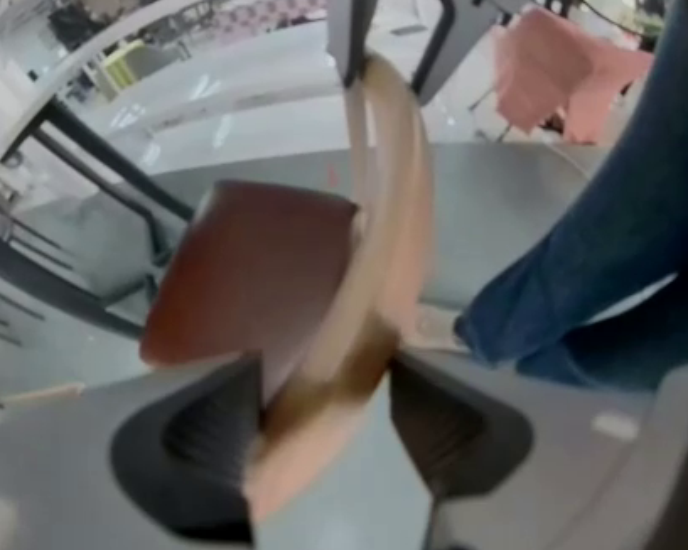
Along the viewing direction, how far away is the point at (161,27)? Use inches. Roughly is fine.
105in.
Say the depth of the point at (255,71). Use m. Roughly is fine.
0.76m.
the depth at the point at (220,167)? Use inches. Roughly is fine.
42in.
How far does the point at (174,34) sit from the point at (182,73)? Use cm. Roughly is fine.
448cm.
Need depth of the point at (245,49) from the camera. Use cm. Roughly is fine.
86cm.
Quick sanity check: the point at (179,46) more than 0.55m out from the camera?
Yes.
